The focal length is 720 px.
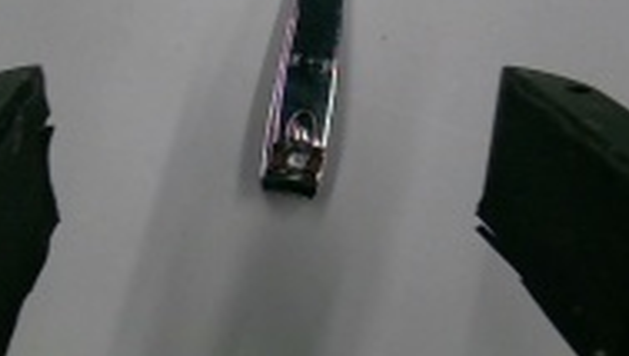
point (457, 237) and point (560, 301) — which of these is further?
point (457, 237)

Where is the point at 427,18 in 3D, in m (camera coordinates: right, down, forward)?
(0.023, -0.034, 0.155)

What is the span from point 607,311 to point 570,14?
94 mm

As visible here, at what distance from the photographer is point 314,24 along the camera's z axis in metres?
0.141

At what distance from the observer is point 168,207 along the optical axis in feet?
0.462

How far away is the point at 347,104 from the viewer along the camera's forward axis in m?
0.150

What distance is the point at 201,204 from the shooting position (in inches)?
5.60

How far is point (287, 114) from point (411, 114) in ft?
0.095

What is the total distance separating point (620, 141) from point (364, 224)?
2.72 inches

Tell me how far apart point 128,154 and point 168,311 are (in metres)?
0.031

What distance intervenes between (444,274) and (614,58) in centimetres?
6.1

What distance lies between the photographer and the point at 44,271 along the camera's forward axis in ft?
0.442

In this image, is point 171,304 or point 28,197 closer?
point 28,197

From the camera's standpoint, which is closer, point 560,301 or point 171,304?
point 560,301

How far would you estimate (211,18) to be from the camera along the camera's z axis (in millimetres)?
145

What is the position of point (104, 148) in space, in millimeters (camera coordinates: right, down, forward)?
(-42, -6, 139)

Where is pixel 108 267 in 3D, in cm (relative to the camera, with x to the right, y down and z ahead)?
(-4.0, 1.7, 13.8)

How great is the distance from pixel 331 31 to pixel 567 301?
7.2 cm

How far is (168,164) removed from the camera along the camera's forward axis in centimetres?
14.1

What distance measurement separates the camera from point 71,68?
139mm

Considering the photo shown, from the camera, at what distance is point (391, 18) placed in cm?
15.3
